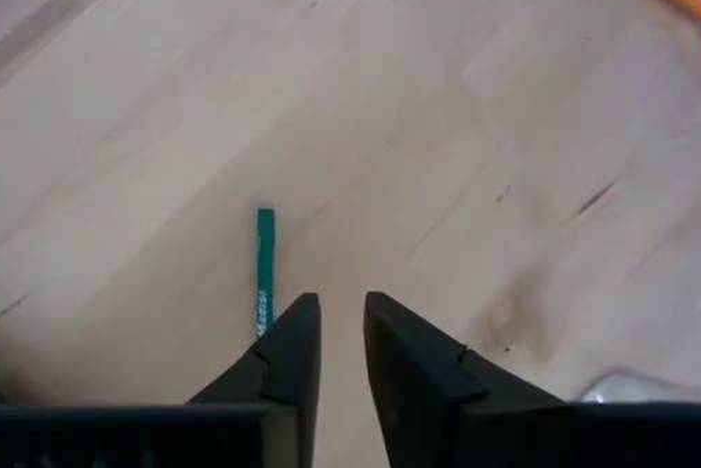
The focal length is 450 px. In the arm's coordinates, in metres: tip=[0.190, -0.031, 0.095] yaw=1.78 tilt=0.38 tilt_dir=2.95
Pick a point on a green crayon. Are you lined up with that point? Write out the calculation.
Green crayon: pixel (264, 268)
Going straight down, the gripper lands at: (284, 278)
Offset right in the image ≈ -0.010 m
Offset up in the image ≈ 0.005 m
Image right, in the arm's axes = (cos(yaw), sin(yaw)) = (cos(1.78), sin(1.78)) = (-0.208, 0.978)
Image up, in the arm's axes = (-sin(yaw), cos(yaw)) = (-0.978, -0.208)
Move = offset right · image right + offset up · image up = -0.010 · (-0.208, 0.978) + 0.005 · (-0.978, -0.208) = (-0.003, -0.011) m
New position = tip + move = (0.190, -0.031) + (-0.003, -0.011) = (0.187, -0.042) m
Distance to move = √((-0.003)² + (-0.011)²) = 0.011 m
Lined up (within 0.02 m)? 0.011 < 0.02, so yes
